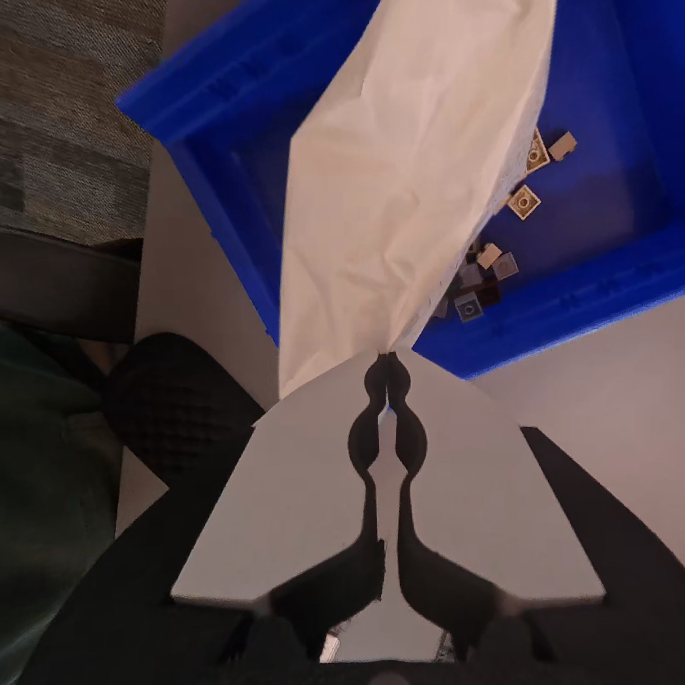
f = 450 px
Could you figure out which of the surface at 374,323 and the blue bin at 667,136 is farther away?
Probably the blue bin at 667,136.
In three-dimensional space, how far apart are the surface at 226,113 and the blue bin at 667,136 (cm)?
Looks like 27.1cm.
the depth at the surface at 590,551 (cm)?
I'd say 6.3cm.
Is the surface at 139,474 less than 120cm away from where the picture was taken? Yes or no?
yes
